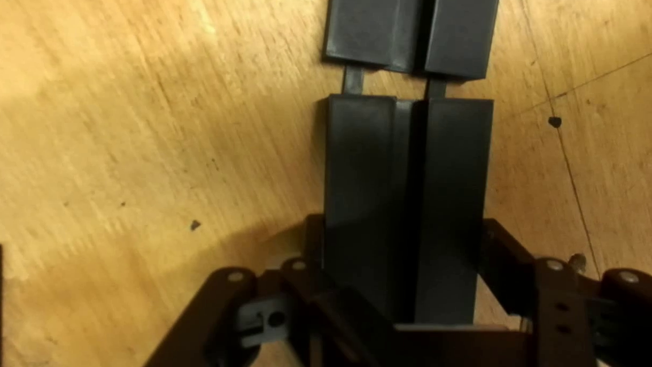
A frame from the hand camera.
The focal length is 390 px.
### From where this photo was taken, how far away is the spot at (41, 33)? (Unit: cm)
14.0 centimeters.

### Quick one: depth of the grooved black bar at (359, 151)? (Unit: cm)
Maybe 14.5 centimeters.

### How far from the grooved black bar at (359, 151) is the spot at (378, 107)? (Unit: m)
About 0.017 meters apart.

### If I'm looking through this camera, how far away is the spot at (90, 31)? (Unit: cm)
That's 14.2 centimeters.

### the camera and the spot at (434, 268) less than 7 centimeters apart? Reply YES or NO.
NO

